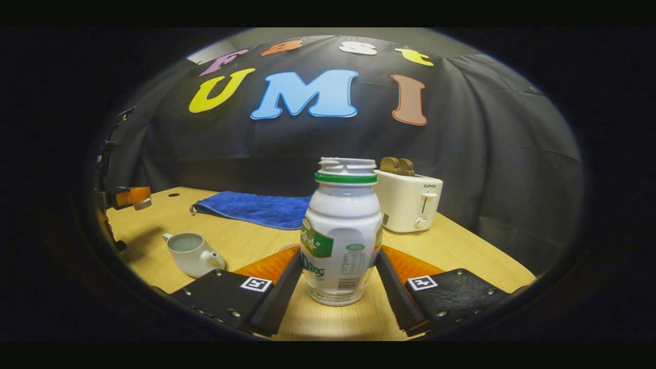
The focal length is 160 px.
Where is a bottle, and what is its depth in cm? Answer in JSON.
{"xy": [341, 230], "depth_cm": 9.4}
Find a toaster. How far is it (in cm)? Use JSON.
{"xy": [407, 202], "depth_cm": 28.2}
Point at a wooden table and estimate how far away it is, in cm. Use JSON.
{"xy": [451, 246], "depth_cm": 23.8}
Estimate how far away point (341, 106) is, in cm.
39.5
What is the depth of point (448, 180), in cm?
44.1
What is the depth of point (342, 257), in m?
0.10
